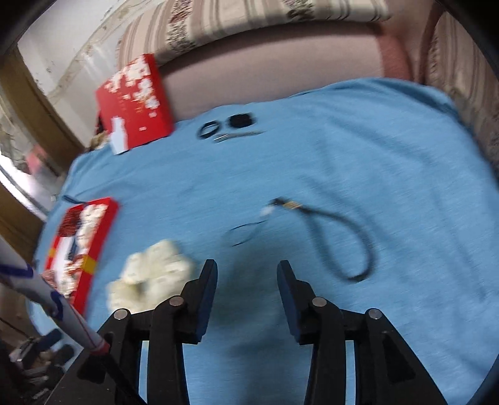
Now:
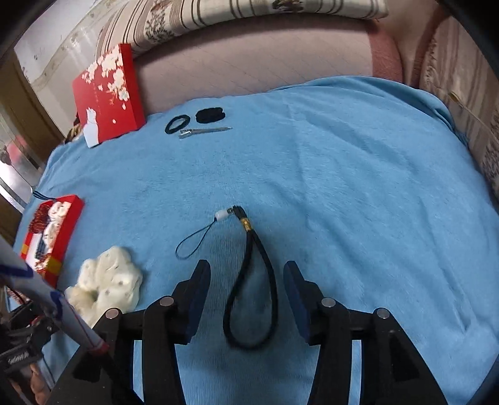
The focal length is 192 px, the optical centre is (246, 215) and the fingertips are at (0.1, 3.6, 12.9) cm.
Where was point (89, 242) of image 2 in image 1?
[130, 240]
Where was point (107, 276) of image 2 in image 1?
[157, 267]
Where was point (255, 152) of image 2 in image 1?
[290, 152]
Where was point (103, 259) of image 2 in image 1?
[152, 252]
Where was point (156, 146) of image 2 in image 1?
[191, 150]
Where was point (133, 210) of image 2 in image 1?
[176, 208]
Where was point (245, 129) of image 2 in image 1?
[277, 132]
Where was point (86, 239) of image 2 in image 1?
[126, 237]
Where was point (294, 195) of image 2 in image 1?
[329, 187]
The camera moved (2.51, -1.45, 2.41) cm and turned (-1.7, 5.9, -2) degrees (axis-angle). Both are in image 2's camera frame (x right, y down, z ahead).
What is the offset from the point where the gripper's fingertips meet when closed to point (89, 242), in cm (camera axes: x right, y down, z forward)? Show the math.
Match in image 1: (130, 240)
Lens distortion: too large to triangulate
Depth by eye ≈ 20.7 cm
Right of the camera ≈ -22.8 cm
Down from the camera ≈ 4.0 cm
From the fingertips = (right, down, depth) - fingertips = (-22.8, 4.0, 20.7) - (0.1, 3.6, 12.9) = (-22.9, 0.4, 7.8) cm
Between the fingers? no
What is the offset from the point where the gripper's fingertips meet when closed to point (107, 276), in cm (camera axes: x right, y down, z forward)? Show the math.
Match in image 1: (157, 267)
Lens distortion: too large to triangulate
Depth by eye ≈ 14.0 cm
Right of the camera ≈ -13.1 cm
Down from the camera ≈ 5.8 cm
From the fingertips = (right, down, depth) - fingertips = (-13.1, 5.8, 14.0) - (0.1, 3.6, 12.9) = (-13.2, 2.2, 1.1) cm
Between the fingers? no
